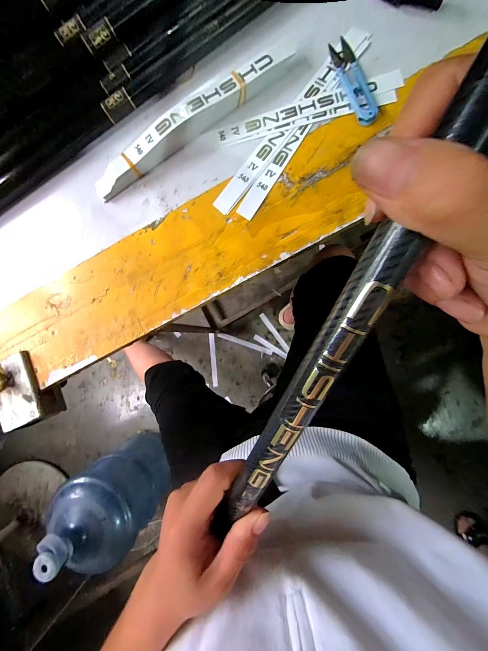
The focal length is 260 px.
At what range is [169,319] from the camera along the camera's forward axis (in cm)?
28.7

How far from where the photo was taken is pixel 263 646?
0.562 ft

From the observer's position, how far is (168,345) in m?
1.032

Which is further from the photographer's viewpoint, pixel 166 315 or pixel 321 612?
pixel 166 315

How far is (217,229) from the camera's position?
28.5 centimetres

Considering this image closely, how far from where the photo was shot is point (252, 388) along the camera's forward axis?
99.7 centimetres

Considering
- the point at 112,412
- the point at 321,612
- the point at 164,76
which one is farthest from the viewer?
the point at 112,412

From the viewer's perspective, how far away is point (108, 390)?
1.069 metres

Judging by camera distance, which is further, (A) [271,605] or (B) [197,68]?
(B) [197,68]

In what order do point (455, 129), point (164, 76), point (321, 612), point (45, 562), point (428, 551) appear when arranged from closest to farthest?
1. point (455, 129)
2. point (321, 612)
3. point (428, 551)
4. point (164, 76)
5. point (45, 562)

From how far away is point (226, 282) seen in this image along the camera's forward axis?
0.921ft

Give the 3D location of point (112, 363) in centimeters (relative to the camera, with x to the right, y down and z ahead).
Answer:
(-54.0, 15.5, 105.8)

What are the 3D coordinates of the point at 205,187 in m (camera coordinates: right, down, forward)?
(-0.043, -0.155, 0.290)

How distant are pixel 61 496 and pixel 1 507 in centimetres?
63.0

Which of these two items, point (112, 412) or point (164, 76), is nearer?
point (164, 76)

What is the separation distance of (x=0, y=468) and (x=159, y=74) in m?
1.547

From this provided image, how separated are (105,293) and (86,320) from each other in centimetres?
3.9

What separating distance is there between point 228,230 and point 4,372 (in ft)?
1.015

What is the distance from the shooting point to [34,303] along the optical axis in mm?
310

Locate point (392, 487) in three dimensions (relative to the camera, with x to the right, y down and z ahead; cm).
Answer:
(19.6, 21.5, 34.1)

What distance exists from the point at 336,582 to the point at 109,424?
1133 millimetres

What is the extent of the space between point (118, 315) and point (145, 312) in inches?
1.31

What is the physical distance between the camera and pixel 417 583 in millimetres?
182
